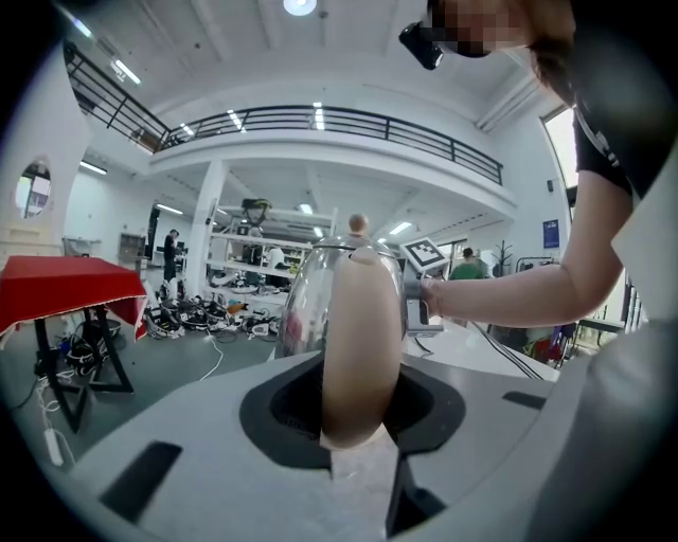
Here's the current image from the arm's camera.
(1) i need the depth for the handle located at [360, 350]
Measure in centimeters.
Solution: 8.2
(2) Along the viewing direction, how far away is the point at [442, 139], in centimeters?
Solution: 222.2
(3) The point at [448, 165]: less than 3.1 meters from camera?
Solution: Yes.
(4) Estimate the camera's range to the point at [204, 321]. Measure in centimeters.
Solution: 146.0
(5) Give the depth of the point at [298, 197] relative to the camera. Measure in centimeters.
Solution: 384.4
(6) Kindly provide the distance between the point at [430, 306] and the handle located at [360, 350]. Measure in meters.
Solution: 0.181
